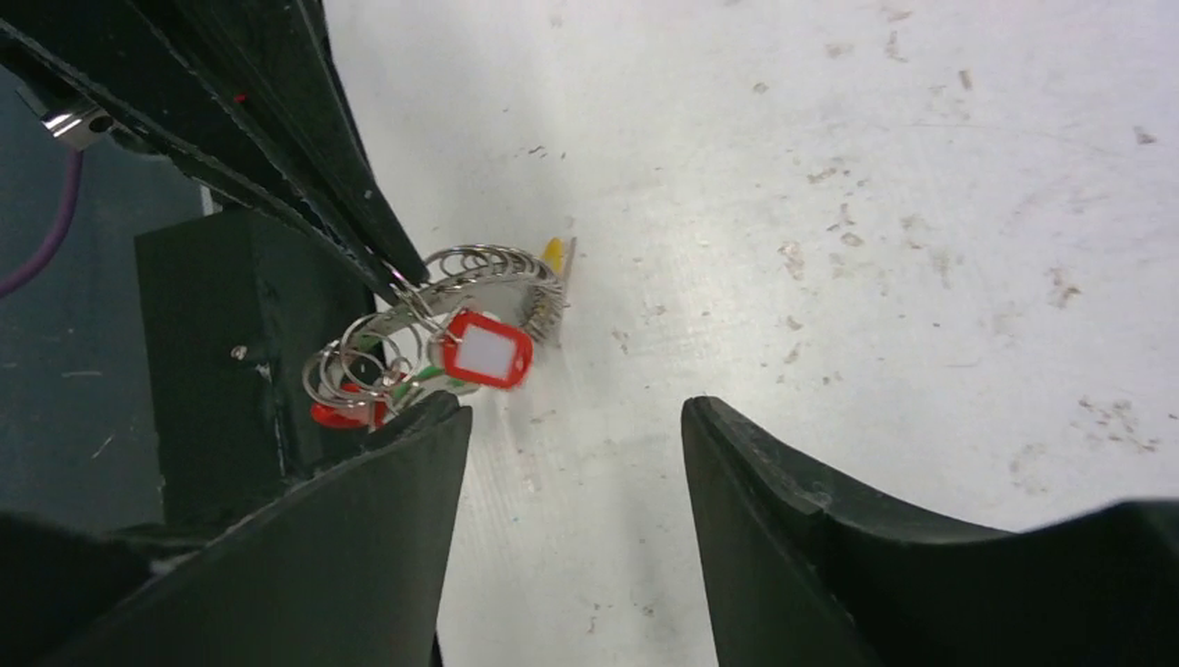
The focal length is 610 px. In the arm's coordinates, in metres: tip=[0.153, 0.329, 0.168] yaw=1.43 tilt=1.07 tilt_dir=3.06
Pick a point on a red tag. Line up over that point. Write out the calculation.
Red tag: pixel (484, 346)
Where the gripper would land: (613, 431)
Gap right in the picture ≈ -0.032 m
Gap up in the picture ≈ 0.022 m
Picture right, in the arm's axes = (cos(yaw), sin(yaw)) = (cos(1.43), sin(1.43)) = (0.140, 0.990)
Picture up, in the arm's axes = (-sin(yaw), cos(yaw)) = (-0.990, 0.140)
Move = gap right × picture right + gap up × picture up = -0.032 × (0.140, 0.990) + 0.022 × (-0.990, 0.140) = (-0.026, -0.029) m
Goal = tip + move = (0.153, 0.329) + (-0.026, -0.029) = (0.127, 0.300) m
Length of the move = √((-0.026)² + (-0.029)²) = 0.039 m
Lined up already (within 0.02 m)? 0.039 ≥ 0.02, so no
